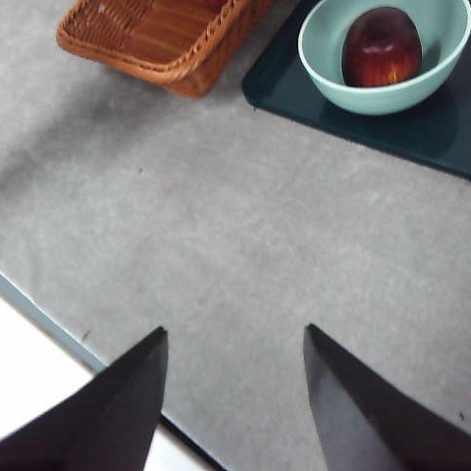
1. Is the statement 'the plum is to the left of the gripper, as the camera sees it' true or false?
false
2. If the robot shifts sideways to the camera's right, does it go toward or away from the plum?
toward
